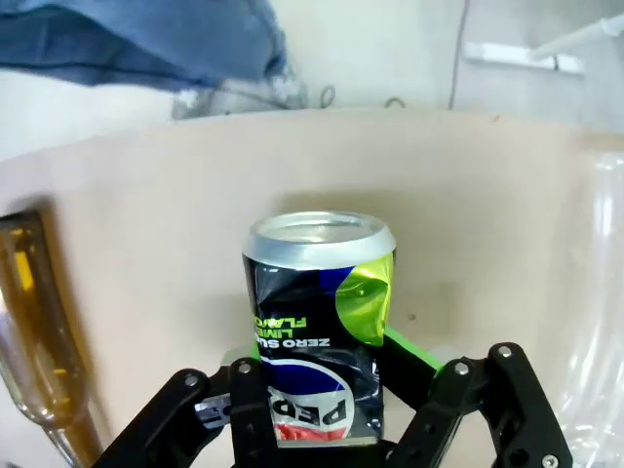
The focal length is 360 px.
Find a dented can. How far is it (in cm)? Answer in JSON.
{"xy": [319, 267], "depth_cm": 10.3}
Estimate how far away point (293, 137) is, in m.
0.147
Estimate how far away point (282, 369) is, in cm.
11.0
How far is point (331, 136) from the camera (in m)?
0.146
